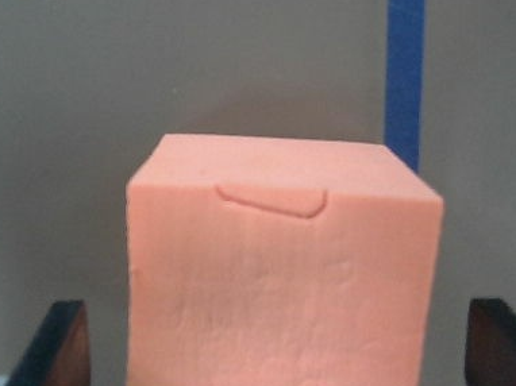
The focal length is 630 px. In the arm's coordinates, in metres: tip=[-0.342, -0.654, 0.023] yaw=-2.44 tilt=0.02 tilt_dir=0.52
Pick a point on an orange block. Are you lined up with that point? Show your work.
Orange block: pixel (282, 254)
Spot straight below the gripper: (275, 317)
Error right in the image ≈ 0.001 m
Error up in the image ≈ 0.029 m
Image right, in the arm's axes = (cos(yaw), sin(yaw)) = (cos(-2.44), sin(-2.44)) = (-0.764, -0.645)
Image up, in the arm's axes = (-sin(yaw), cos(yaw)) = (0.645, -0.764)
Move = error right * image right + error up * image up = 0.001 * (-0.764, -0.645) + 0.029 * (0.645, -0.764) = (0.018, -0.023) m
Target = tip + move = (-0.342, -0.654) + (0.018, -0.023) = (-0.324, -0.677) m
Length of the move = sqrt(0.018^2 + (-0.023)^2) = 0.029 m
Lined up (within 0.02 m)? 0.029 >= 0.02, so no
